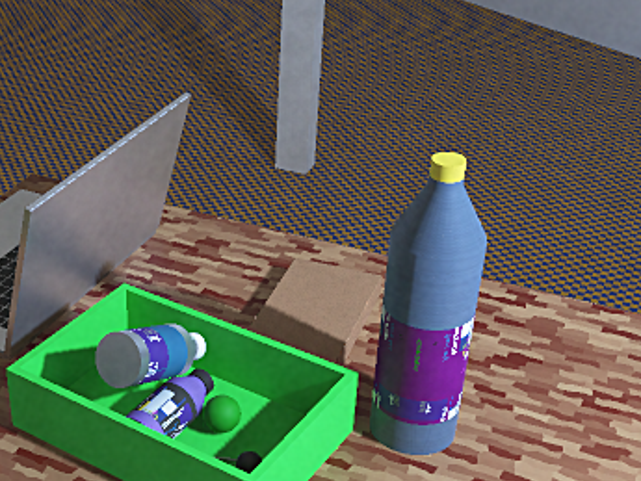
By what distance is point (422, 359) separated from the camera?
3.514ft

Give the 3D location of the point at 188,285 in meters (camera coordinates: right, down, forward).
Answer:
(-0.166, 0.056, 1.382)

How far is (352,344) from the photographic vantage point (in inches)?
50.39

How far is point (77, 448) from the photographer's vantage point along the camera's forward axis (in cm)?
108.1

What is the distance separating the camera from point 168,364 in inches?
43.03

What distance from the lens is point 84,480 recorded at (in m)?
1.060

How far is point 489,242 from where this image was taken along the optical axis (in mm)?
2905

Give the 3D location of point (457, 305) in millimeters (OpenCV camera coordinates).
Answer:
(126, 61, 1046)

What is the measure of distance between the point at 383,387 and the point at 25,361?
36.7 centimetres

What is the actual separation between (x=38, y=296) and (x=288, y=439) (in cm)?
36.6

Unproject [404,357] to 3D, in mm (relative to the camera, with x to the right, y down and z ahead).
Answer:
(80, 114, 1077)

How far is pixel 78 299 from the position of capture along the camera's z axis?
1.333m

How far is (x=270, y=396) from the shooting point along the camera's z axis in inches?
46.65

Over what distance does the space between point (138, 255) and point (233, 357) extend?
1.015ft

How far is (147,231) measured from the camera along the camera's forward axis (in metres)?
1.455

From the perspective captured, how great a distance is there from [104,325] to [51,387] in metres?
0.157
